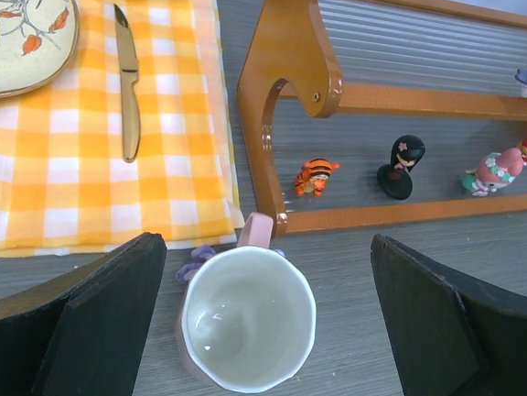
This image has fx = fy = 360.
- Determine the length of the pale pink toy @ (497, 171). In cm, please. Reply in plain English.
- Estimated 7.2 centimeters.
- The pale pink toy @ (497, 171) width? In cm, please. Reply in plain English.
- roughly 4.1 centimeters
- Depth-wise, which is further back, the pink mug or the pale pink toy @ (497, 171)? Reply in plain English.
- The pale pink toy is the more distant one.
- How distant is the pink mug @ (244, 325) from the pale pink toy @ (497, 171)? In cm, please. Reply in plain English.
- The distance is about 32.9 centimeters.
